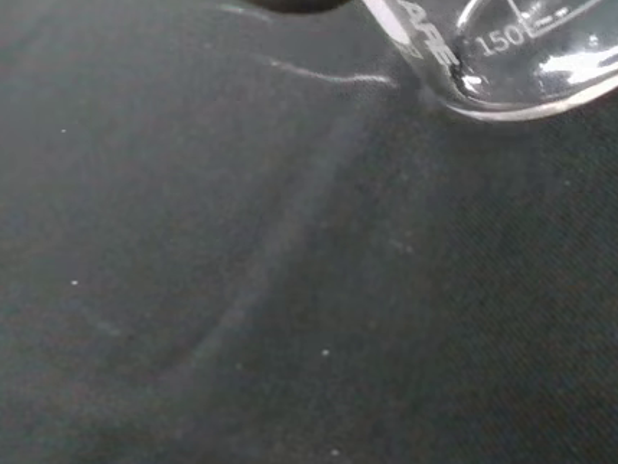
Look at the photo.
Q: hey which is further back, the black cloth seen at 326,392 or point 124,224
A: Point 124,224, by depth.
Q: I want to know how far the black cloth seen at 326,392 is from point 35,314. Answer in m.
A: ~0.11 m
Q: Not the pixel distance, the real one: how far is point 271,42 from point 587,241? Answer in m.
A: My estimate is 0.14 m.
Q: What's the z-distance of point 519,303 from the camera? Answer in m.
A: 0.14 m from the camera.
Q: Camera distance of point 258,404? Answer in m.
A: Approximately 0.16 m.
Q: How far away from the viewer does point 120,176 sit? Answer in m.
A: Roughly 0.26 m from the viewpoint.
